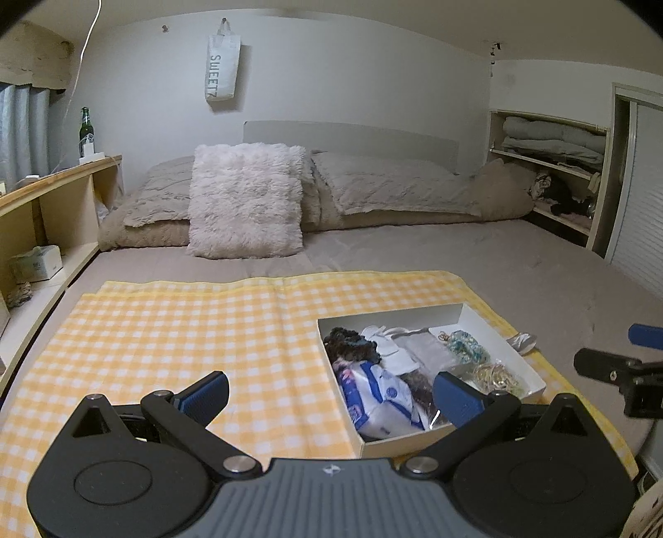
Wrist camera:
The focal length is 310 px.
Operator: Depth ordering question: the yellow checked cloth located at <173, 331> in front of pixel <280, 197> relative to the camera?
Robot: Yes
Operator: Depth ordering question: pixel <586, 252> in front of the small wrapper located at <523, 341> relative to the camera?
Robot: No
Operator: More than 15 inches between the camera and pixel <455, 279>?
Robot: Yes
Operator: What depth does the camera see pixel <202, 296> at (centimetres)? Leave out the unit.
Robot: 68
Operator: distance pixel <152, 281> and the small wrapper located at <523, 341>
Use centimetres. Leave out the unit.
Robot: 88
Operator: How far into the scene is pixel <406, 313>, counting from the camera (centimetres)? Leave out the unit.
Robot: 58
